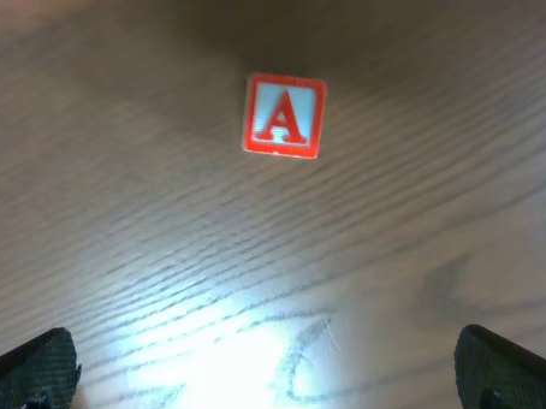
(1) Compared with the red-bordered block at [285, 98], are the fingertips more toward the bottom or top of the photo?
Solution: bottom
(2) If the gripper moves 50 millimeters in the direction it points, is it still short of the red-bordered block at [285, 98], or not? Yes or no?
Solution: yes
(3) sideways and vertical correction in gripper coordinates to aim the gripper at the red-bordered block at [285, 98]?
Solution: right 9 millimeters, up 50 millimeters
